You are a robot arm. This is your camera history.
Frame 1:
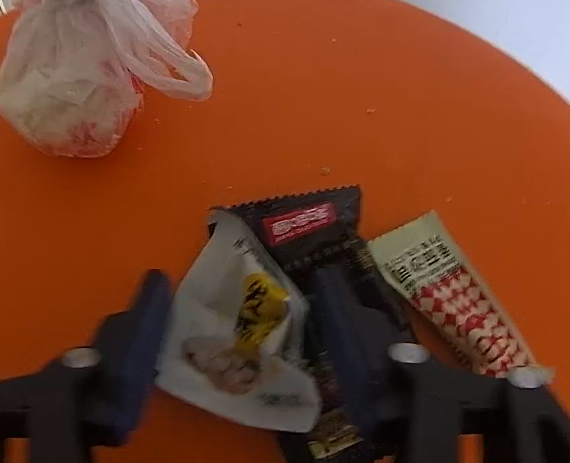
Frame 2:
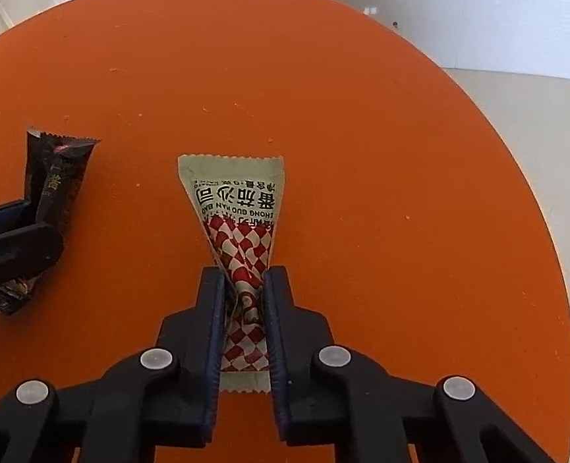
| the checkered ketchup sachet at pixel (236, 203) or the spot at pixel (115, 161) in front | checkered ketchup sachet at pixel (236, 203) |
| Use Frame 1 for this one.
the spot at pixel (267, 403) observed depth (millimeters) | 110 |
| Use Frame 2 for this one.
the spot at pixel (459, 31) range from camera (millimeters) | 1003 |
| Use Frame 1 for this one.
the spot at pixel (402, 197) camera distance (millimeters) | 157 |
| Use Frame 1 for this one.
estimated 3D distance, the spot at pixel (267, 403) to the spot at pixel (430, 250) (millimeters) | 77 |
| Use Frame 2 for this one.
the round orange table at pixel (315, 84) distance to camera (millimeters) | 188 |
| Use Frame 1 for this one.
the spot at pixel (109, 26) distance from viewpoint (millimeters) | 120 |
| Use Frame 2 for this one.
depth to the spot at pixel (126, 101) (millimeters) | 202 |
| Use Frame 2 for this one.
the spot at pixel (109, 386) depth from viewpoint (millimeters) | 70 |
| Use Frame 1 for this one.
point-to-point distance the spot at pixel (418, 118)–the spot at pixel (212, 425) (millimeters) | 153 |
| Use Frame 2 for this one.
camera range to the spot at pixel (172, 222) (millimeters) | 163 |
